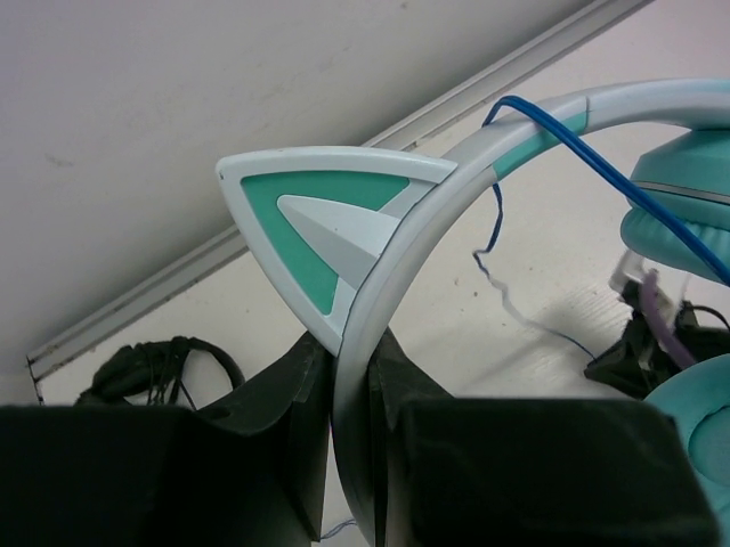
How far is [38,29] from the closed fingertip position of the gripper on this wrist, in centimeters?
37.8

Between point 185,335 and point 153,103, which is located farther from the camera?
point 185,335

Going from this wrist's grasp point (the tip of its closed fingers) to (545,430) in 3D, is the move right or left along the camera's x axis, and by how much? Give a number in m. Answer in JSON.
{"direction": "right", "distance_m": 0.019}

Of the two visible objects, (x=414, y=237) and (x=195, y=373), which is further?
(x=195, y=373)

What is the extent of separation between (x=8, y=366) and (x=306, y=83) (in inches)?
23.95

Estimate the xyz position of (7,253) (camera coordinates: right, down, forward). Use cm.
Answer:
(-41.1, -3.0, 50.1)

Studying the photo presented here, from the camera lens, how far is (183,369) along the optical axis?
0.568 m

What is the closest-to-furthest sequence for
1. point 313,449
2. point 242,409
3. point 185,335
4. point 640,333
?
point 242,409 < point 313,449 < point 640,333 < point 185,335

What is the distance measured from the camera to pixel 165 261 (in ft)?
2.112

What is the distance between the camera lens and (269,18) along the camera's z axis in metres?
0.423

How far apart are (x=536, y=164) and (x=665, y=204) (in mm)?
465

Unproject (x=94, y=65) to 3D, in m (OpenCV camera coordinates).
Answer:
(-0.237, -0.185, 0.381)

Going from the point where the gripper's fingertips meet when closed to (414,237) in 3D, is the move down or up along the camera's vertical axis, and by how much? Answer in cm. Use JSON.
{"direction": "up", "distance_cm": 2.6}

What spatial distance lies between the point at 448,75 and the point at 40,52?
464mm

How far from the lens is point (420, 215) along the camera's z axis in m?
0.105

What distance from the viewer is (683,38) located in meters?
0.556

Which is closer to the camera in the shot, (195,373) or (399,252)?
(399,252)

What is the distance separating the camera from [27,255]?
0.517m

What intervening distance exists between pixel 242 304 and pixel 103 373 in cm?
17.5

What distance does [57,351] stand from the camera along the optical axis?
640mm

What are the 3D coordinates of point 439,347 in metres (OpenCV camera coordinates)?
(0.083, 0.078, 0.517)

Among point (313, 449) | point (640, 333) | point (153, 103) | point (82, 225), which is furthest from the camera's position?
point (82, 225)

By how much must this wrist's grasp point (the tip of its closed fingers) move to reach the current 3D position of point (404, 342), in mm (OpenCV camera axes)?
(48, 58, 377)

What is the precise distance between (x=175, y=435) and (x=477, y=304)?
1.654 feet

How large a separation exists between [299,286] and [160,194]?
0.506 metres

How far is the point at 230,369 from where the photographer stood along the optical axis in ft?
1.744

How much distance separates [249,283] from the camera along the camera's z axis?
0.587 meters
